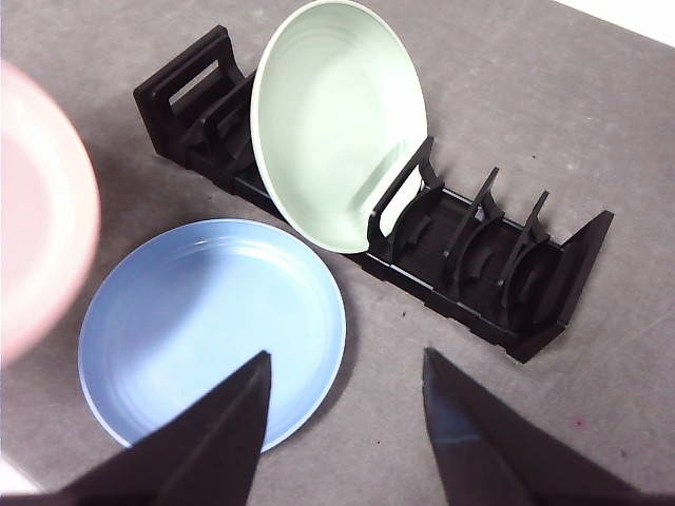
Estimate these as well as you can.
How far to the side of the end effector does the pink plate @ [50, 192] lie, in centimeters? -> Left: 19.4cm.
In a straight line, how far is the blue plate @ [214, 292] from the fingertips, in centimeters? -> About 30.1cm.
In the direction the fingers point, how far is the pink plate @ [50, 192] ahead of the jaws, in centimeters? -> About 20.2cm.
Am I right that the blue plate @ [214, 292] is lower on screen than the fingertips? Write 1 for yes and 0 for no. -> 0.
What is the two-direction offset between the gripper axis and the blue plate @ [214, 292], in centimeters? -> Left: 11.2cm and down: 10.6cm.
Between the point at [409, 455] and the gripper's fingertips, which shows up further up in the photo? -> The gripper's fingertips.
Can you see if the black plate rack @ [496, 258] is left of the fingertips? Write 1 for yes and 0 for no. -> 0
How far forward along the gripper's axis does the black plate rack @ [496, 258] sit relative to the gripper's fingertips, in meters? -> About 0.296m.
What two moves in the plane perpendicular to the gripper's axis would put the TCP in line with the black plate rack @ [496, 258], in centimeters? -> Right: 13.6cm and down: 9.1cm.
